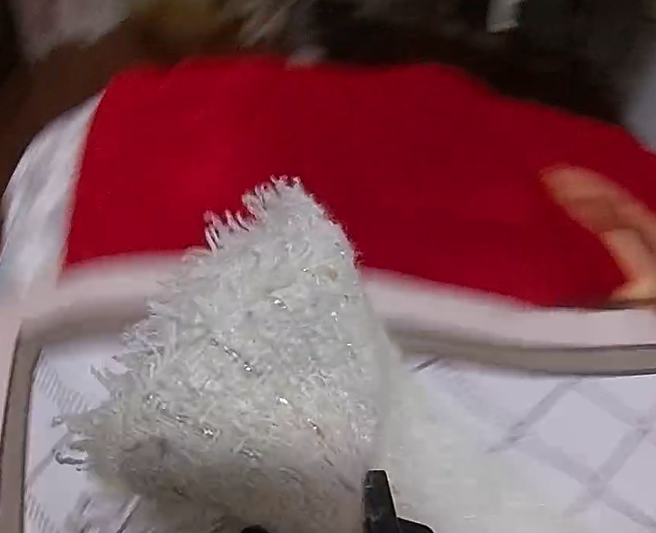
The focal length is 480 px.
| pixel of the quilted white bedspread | [637, 454] |
